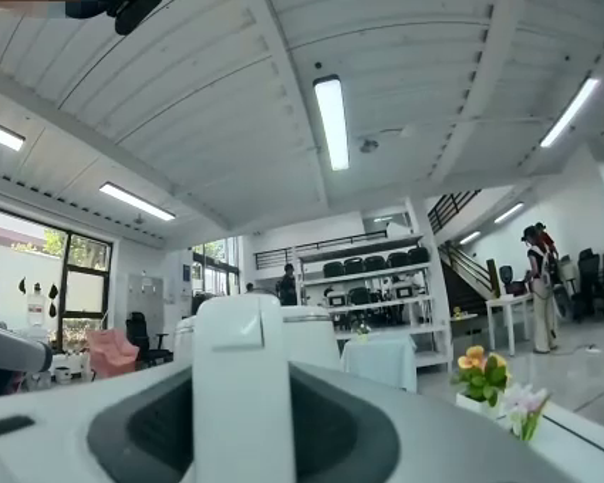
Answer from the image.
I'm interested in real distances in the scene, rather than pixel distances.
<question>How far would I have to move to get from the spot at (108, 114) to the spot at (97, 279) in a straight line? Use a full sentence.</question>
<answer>The distance from the spot at (108, 114) to the spot at (97, 279) is 3.36 metres.</answer>
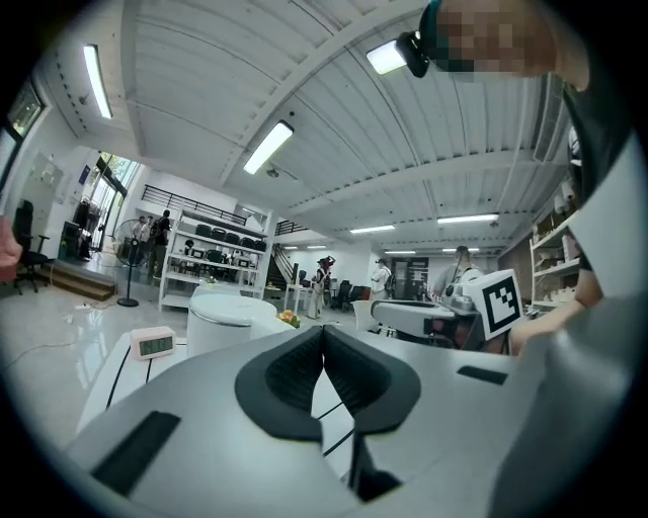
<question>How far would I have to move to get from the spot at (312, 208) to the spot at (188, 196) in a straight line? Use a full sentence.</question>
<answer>The distance from the spot at (312, 208) to the spot at (188, 196) is 6.51 metres.</answer>
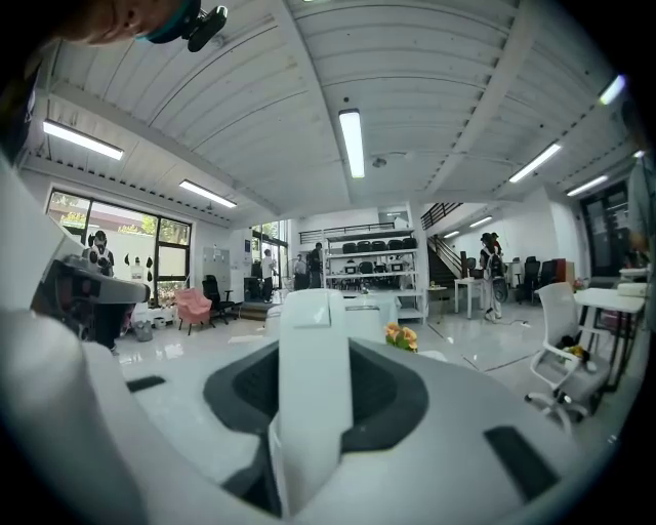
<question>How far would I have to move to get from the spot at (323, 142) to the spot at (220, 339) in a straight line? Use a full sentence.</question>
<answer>The distance from the spot at (323, 142) to the spot at (220, 339) is 3.62 metres.</answer>
